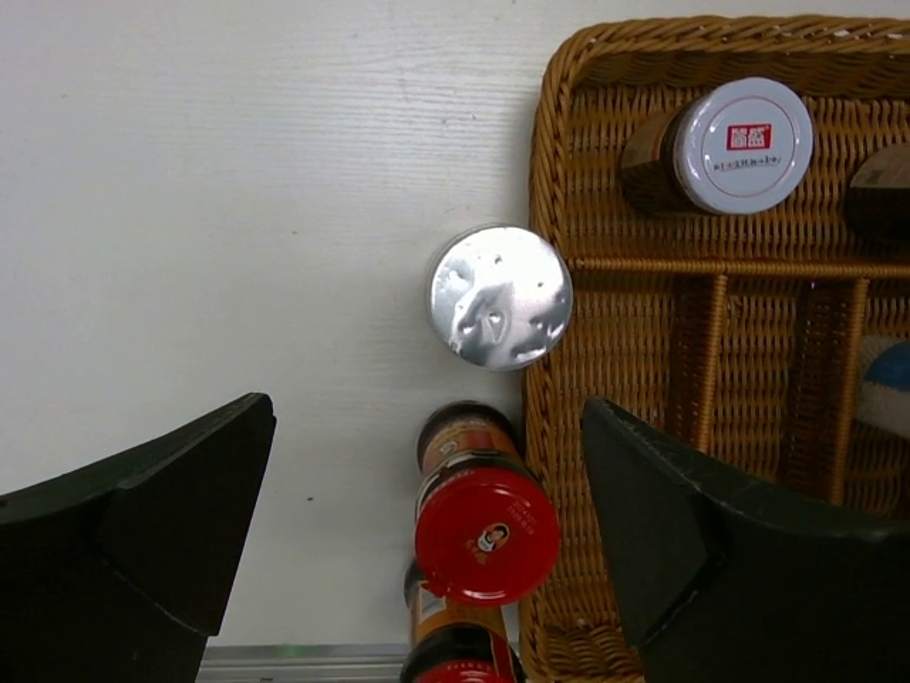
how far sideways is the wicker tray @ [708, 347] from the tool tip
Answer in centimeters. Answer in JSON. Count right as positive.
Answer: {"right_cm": 15.6}
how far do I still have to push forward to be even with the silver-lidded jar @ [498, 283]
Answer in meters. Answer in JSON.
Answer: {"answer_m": 0.074}
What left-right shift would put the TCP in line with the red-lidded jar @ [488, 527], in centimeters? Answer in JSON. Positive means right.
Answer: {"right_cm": 2.5}
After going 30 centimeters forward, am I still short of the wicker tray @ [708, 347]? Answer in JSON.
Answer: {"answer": false}
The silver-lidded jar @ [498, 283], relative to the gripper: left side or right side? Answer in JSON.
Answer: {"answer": "right"}
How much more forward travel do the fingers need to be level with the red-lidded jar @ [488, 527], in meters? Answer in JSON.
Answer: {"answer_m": 0.013}
